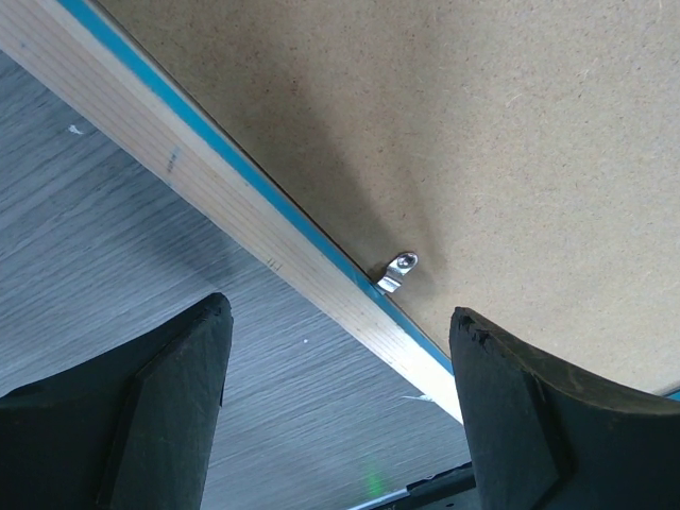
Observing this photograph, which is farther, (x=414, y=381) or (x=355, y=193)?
(x=414, y=381)

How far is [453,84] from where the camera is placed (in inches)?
4.40

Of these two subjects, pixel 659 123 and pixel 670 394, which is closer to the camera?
pixel 659 123

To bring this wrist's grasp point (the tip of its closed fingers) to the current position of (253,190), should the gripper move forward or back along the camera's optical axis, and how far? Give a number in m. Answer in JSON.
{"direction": "back", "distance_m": 0.035}

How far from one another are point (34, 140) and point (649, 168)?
170 mm

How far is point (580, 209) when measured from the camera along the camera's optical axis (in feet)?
0.47

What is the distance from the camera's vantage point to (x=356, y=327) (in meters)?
0.16

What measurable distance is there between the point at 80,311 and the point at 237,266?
0.06 m

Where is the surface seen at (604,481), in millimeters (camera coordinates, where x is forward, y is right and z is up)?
(61, 36, -31)

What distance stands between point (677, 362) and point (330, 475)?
19.9cm

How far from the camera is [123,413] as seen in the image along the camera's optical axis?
7.8cm

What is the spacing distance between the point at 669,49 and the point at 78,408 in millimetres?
151

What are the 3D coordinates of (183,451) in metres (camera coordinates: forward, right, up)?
(0.106, -0.036, -0.045)

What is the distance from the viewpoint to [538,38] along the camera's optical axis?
107mm

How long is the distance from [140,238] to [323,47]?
3.06 inches

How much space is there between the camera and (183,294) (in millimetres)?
156

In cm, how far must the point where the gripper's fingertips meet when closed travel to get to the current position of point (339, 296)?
0.6

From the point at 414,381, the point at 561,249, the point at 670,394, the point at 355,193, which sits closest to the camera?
the point at 355,193

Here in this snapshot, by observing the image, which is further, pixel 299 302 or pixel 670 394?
pixel 670 394

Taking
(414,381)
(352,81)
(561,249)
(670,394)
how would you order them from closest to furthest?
(352,81) < (561,249) < (414,381) < (670,394)

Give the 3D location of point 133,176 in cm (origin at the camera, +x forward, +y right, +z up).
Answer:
(12.4, -5.5, 2.1)

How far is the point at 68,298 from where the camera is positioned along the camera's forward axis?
0.15 meters

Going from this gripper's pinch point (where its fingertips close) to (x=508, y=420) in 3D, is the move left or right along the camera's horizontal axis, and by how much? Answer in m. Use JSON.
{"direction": "right", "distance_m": 0.035}

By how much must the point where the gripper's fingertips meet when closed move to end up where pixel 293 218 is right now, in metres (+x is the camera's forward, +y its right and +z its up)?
(-0.022, -0.013, 0.029)

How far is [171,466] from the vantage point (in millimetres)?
99

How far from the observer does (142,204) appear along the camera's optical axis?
13.0 centimetres
